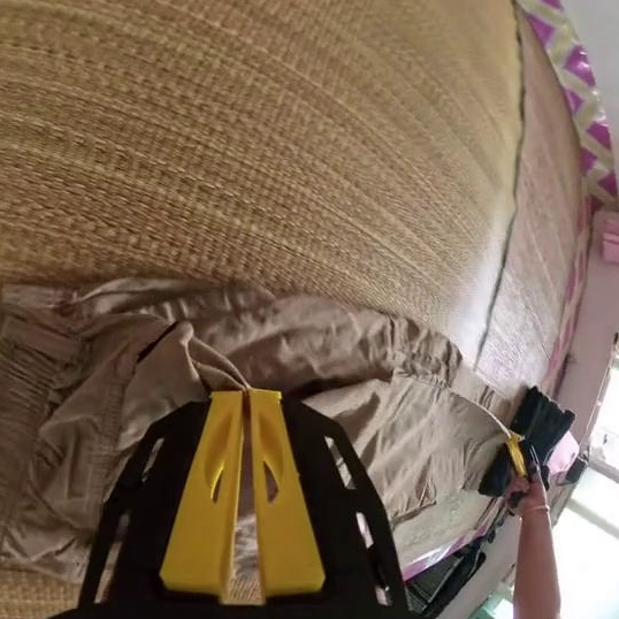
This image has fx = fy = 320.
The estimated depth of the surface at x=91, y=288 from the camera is 202 millimetres.
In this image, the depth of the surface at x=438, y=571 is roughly 1458 millimetres.
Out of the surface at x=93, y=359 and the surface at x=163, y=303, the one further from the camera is the surface at x=163, y=303.
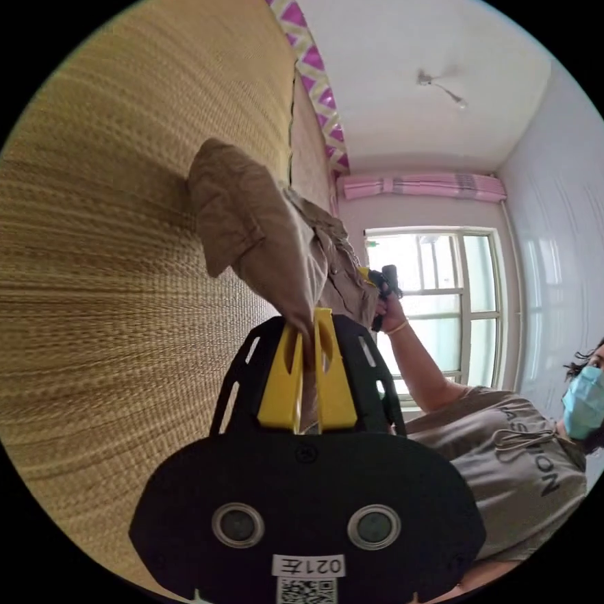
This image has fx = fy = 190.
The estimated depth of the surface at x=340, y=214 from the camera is 2401 millimetres.
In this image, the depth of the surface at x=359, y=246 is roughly 2346 millimetres.
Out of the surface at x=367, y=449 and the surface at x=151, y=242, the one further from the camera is the surface at x=151, y=242.
